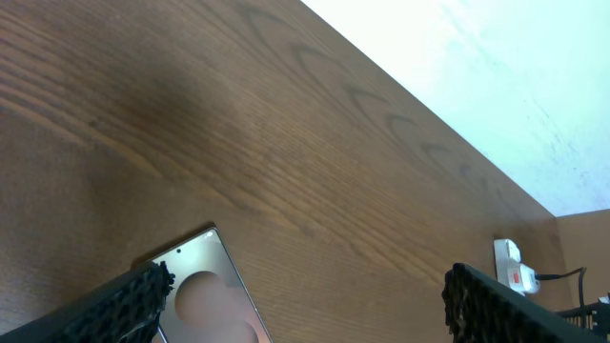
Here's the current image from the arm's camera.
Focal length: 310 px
Operator: To line the hand up with the phone, how far left or right, and how far up or down? (Unit: millimeters)
Robot: left 83, down 156
Operator: how far away is the phone from the camera in this shot
(Unit: millimeters) Digits only.
Robot: 266
